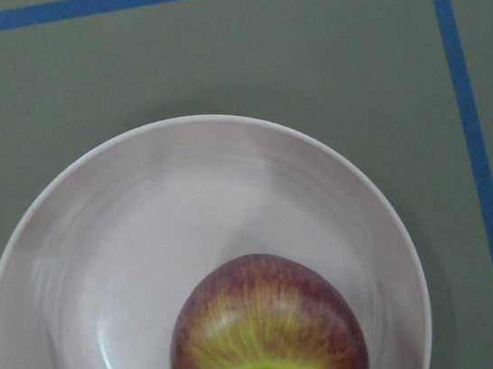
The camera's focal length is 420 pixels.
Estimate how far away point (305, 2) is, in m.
0.227
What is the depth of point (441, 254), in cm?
22.7
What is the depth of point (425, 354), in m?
0.194
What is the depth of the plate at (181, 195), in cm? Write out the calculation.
Actual span ≈ 18.3 cm
Opposite edges: (9, 242), (411, 242)
Apparent span = 411 - 9 = 402 px
Depth = focal length × actual span / apparent span = 420 × 18.3 / 402 = 19.1 cm
